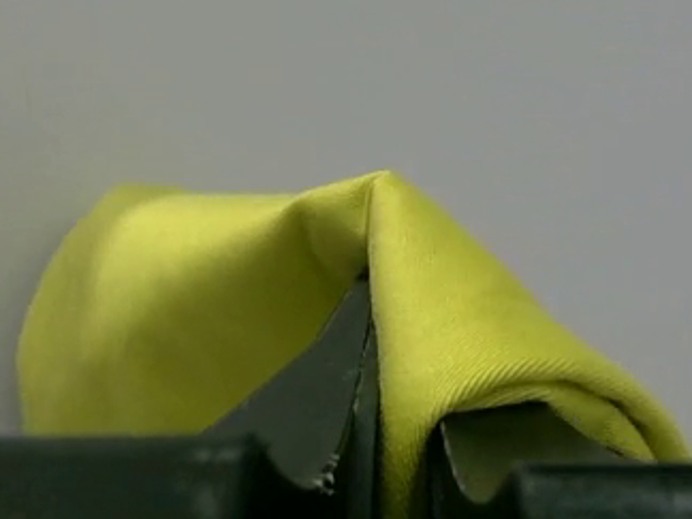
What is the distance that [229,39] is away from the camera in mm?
389

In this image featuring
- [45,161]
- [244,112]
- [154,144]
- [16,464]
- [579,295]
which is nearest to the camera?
[16,464]

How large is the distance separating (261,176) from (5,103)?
0.400 feet

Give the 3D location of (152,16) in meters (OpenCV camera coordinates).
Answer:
(-0.085, -0.107, 0.363)

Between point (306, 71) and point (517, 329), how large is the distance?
342 millimetres

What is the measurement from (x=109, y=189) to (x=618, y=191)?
0.399 m

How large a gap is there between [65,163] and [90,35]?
0.055m

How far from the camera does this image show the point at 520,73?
0.535 metres

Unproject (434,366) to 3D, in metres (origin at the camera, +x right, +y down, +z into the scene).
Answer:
(0.010, 0.011, 0.091)

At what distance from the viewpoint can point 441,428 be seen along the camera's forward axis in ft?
0.269

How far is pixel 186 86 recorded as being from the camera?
1.231ft

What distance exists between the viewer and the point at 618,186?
0.612 m

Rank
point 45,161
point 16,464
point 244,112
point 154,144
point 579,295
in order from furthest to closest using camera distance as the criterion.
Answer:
point 579,295 > point 244,112 > point 154,144 > point 45,161 > point 16,464

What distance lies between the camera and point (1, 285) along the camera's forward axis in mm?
325

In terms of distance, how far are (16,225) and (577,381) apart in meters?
0.282

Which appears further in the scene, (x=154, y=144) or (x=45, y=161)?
(x=154, y=144)

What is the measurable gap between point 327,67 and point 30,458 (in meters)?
0.408

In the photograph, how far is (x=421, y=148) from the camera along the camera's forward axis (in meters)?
0.476

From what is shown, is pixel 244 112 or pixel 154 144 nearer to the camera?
pixel 154 144

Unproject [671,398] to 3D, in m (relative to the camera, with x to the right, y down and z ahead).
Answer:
(0.261, 0.111, 0.664)

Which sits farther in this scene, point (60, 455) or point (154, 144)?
point (154, 144)

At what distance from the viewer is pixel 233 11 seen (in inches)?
15.38

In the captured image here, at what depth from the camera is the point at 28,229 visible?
1.089 feet
